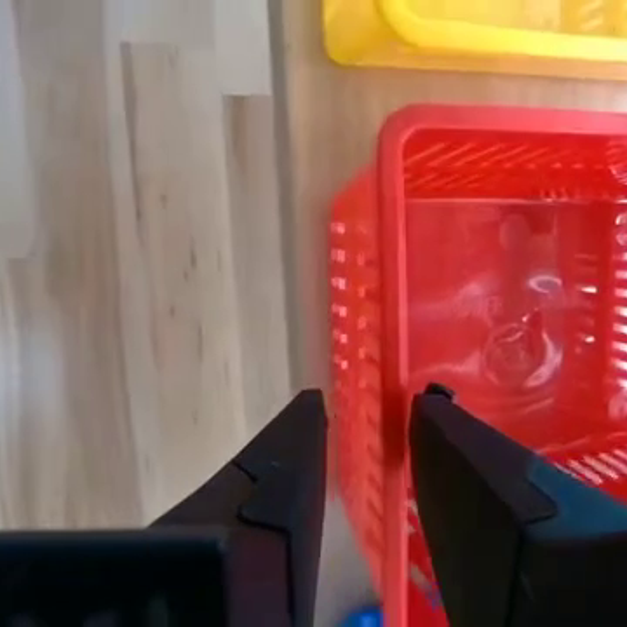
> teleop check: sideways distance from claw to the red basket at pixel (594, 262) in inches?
3.6in to the right
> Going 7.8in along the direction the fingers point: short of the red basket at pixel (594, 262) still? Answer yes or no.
no
